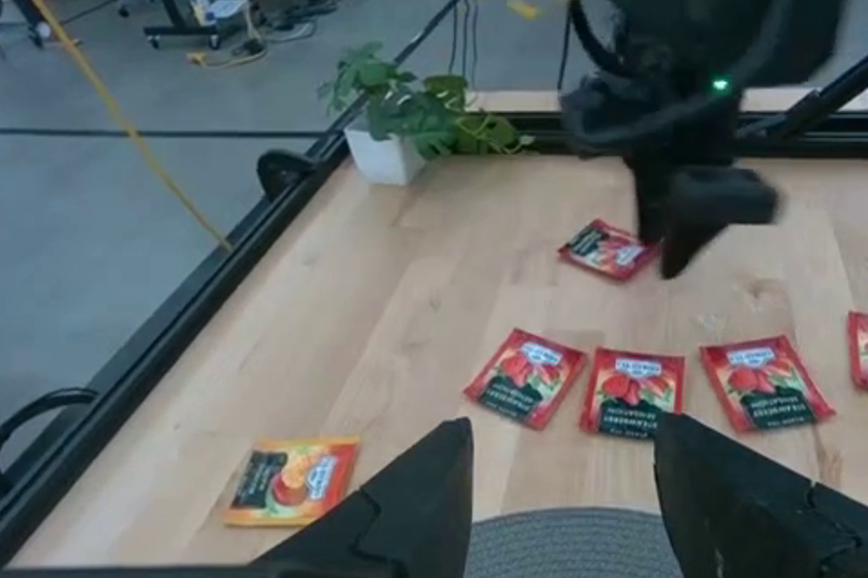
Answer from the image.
| distance, fingertips to the red-and-green tea packet at 525,378 | 324 millimeters |
| the red tea packet at 767,393 horizontal side vs hand | right |
| depth to the red tea packet at 767,393 | 399 millimeters |
